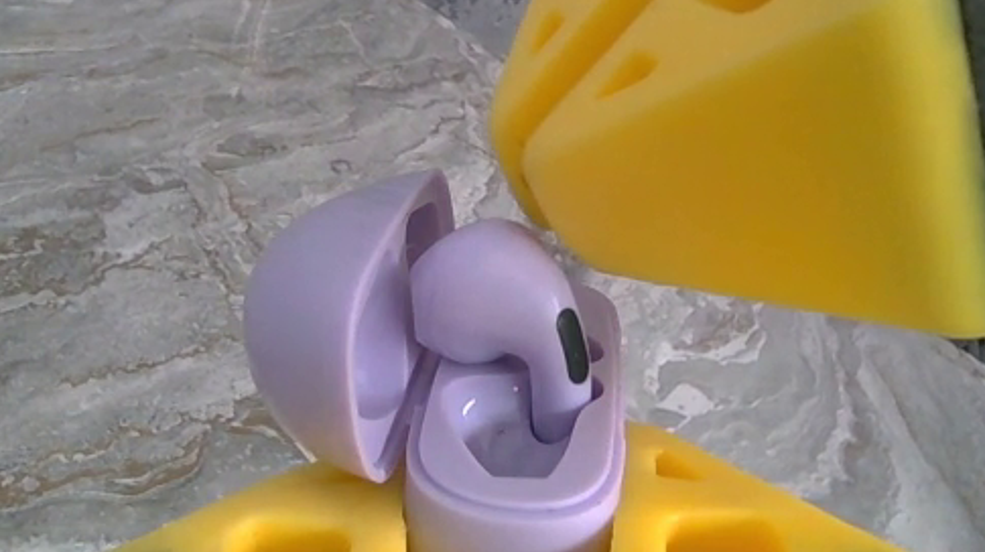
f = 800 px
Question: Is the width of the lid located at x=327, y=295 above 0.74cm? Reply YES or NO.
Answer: YES.

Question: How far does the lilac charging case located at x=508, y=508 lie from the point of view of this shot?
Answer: 6.6cm.

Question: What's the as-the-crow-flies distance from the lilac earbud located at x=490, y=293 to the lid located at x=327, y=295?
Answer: 1.8cm.

